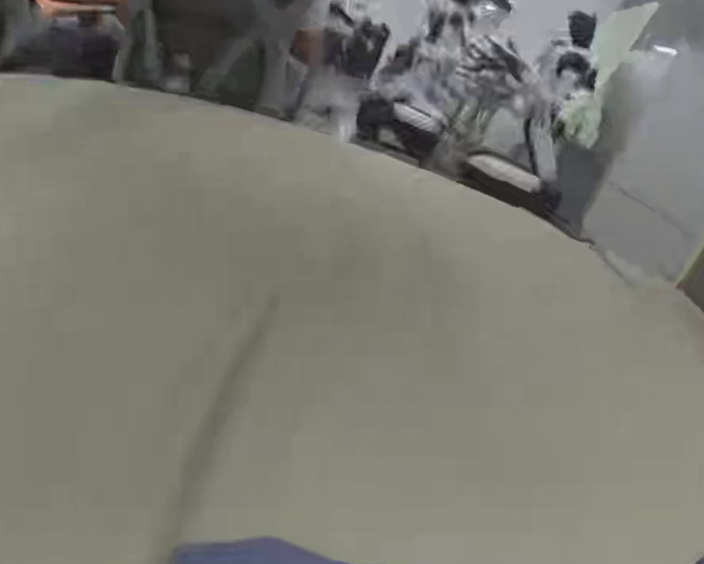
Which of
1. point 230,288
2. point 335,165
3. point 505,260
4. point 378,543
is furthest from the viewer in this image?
point 335,165

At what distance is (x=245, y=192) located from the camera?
1.676 ft

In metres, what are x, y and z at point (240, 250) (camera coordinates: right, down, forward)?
(-0.097, -0.029, 0.388)

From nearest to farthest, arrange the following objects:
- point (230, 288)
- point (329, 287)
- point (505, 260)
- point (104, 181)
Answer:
point (230, 288)
point (329, 287)
point (104, 181)
point (505, 260)

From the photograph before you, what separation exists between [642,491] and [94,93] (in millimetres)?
1027

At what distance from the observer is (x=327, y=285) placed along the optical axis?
0.383 meters

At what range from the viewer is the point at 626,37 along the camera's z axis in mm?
2883

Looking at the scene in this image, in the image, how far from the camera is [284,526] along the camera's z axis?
0.595ft

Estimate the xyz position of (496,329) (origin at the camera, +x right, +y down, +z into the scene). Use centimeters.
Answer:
(13.8, 4.4, 41.6)

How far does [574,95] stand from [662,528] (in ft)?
9.859

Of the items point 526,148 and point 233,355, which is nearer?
point 233,355

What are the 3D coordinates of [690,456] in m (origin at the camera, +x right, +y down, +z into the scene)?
(0.342, 0.163, 0.340)

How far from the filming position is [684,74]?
2282mm

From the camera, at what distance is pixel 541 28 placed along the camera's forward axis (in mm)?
4739

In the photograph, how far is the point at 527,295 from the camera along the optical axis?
20.91 inches

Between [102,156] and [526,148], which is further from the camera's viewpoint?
[526,148]

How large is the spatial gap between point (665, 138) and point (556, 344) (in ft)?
9.883

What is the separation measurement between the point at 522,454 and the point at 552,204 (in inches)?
111.21

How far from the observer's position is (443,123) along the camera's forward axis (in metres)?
3.788

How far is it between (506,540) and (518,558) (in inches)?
0.49

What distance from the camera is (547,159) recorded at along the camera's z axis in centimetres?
281.0

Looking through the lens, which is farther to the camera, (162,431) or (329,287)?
(329,287)

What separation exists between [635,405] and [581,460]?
0.162 m
